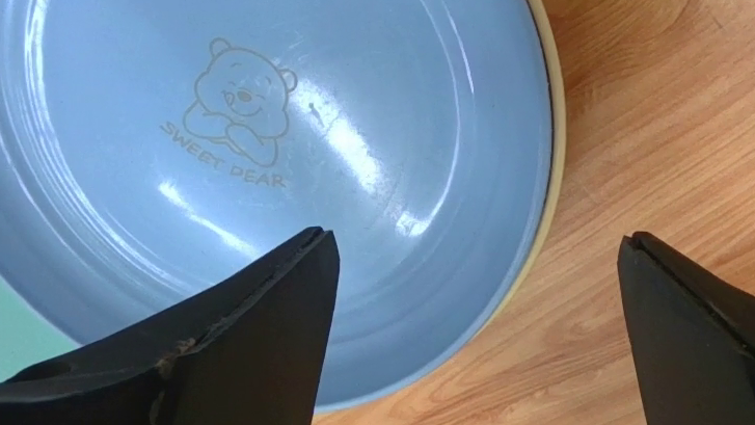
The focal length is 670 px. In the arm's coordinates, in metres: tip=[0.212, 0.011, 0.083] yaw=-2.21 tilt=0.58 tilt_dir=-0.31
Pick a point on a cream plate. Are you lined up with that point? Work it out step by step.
Cream plate: pixel (558, 130)
Spot straight below the gripper: (510, 170)
Gap right in the image: about 0.014 m
Gap up in the image: about 0.014 m
Image right, in the arm's axes = (cos(yaw), sin(yaw)) = (cos(-2.21), sin(-2.21)) = (-0.597, -0.803)
Image up, in the arm's axes = (-sin(yaw), cos(yaw)) = (0.803, -0.597)
Move = gap right * image right + gap up * image up = 0.014 * (-0.597, -0.803) + 0.014 * (0.803, -0.597) = (0.003, -0.020) m
Target = tip + move = (0.212, 0.011) + (0.003, -0.020) = (0.215, -0.009) m
Distance to move = sqrt(0.003^2 + (-0.020)^2) = 0.02022 m
Lined up (within 0.02 m)? 0.02022 >= 0.02, so no
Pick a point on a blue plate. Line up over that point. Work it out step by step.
Blue plate: pixel (224, 93)
Spot straight below the gripper: (510, 170)
Gap right in the image: about -0.094 m
Gap up in the image: about 0.017 m
Image right, in the arm's axes = (cos(yaw), sin(yaw)) = (cos(-2.21), sin(-2.21)) = (-0.597, -0.803)
Image up, in the arm's axes = (-sin(yaw), cos(yaw)) = (0.803, -0.597)
Move = gap right * image right + gap up * image up = -0.094 * (-0.597, -0.803) + 0.017 * (0.803, -0.597) = (0.070, 0.065) m
Target = tip + move = (0.212, 0.011) + (0.070, 0.065) = (0.282, 0.076) m
Distance to move = sqrt(0.070^2 + 0.065^2) = 0.096 m
Lined up before moving (within 0.02 m)? 0.096 >= 0.02, so no
